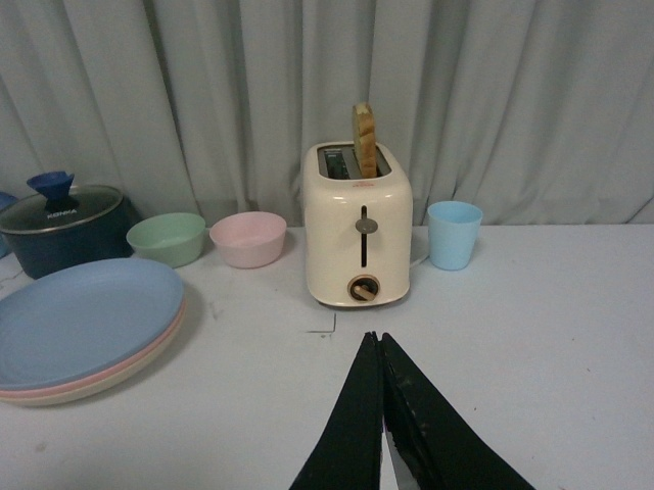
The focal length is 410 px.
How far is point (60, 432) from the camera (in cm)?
37.6
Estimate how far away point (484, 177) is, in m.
0.655
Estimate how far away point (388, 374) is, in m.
0.081
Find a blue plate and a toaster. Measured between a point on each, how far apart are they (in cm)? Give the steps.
Blue plate: at (89, 315), depth ≈ 50.5 cm
Toaster: at (358, 218), depth ≈ 44.7 cm
Difference across the image ≈ 35.2 cm
Depth difference = 50.5 - 44.7 = 5.8 cm
Straight-line distance = √(difference across the image² + depth difference²) = √(35.2² + 5.8²) = 35.7 cm
